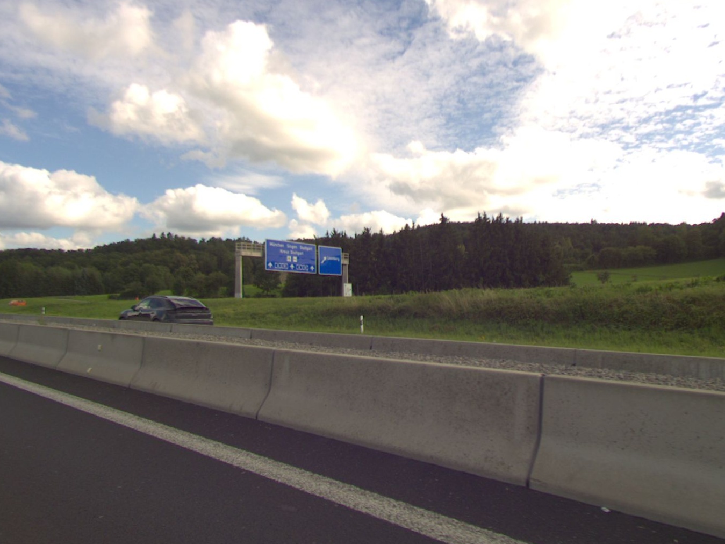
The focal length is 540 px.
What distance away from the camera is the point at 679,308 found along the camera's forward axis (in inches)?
825

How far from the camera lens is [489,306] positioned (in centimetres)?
2750

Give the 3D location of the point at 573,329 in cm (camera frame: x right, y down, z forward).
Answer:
(951, 249, 2334)

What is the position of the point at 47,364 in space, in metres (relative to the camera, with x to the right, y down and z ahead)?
(-6.52, 1.89, 11.73)

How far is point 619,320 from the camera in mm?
22334

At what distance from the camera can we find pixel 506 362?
6678 mm

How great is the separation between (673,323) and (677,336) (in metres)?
1.06

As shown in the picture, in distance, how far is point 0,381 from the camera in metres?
10.2

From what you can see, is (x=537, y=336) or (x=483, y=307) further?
(x=483, y=307)

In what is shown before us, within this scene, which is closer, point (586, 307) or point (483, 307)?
point (586, 307)

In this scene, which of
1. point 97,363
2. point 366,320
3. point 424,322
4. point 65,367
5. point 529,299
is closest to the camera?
point 97,363

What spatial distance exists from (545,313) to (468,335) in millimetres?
3783

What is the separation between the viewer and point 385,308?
3235 cm

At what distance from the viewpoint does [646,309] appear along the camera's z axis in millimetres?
21696

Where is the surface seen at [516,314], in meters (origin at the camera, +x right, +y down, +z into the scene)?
(7.60, 2.06, 25.86)

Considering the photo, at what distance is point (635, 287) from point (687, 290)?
157 inches

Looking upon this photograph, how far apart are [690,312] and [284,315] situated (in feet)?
87.7

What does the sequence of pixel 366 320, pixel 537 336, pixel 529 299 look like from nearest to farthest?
pixel 537 336
pixel 529 299
pixel 366 320

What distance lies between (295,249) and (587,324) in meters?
55.4

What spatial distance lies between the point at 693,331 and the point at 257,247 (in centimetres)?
5707

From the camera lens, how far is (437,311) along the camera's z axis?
29.7 m

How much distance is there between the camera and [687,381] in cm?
480
